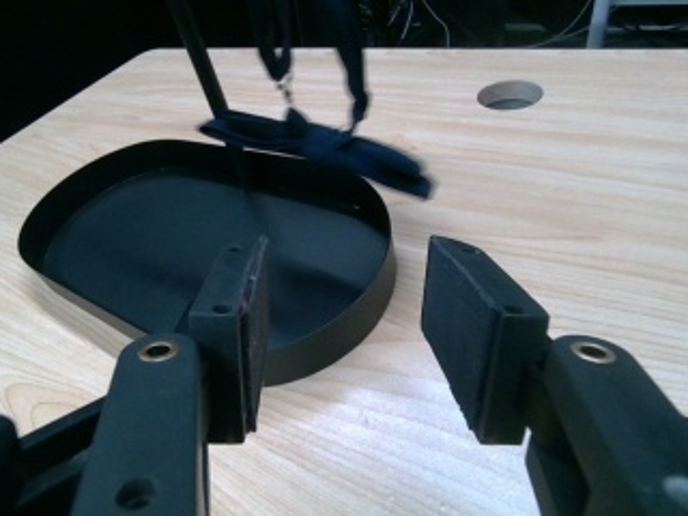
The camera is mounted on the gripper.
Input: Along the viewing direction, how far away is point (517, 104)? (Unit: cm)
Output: ~40.5 cm
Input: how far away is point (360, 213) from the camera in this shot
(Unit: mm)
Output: ~308 mm
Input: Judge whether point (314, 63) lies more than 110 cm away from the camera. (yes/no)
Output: no
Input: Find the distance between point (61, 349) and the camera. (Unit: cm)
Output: ~27.8 cm
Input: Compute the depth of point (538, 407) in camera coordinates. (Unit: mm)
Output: ~74 mm
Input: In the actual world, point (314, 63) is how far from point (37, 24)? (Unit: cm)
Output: ~78.0 cm
